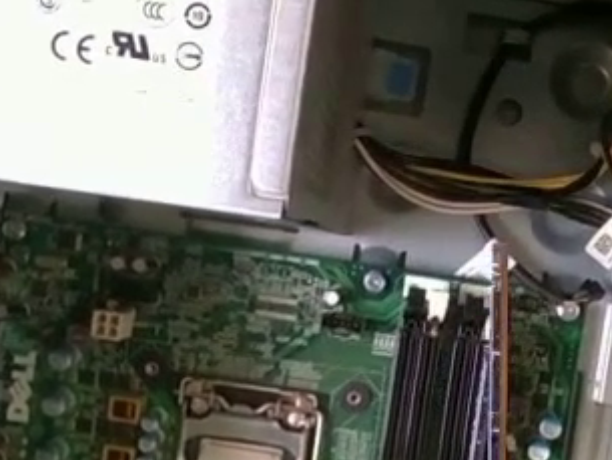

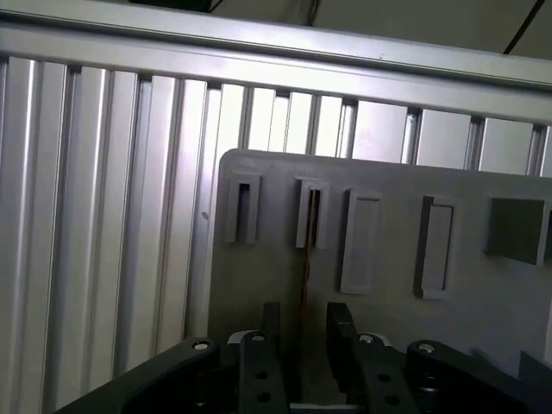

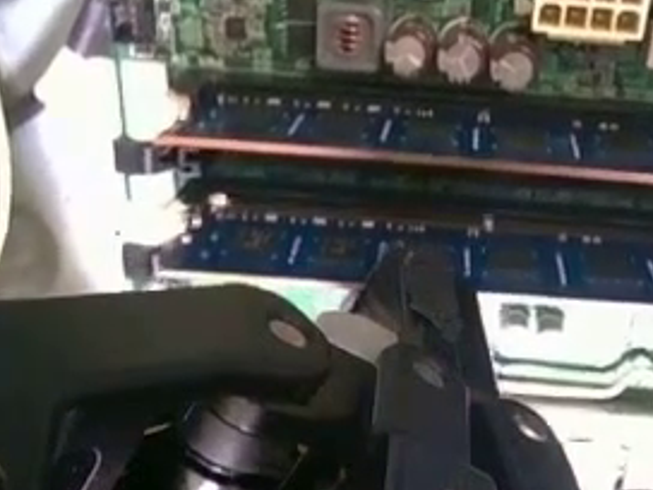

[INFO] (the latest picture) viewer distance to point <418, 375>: 11.8 cm
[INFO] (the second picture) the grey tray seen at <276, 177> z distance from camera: 19.0 cm
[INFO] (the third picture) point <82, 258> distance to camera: 21.4 cm
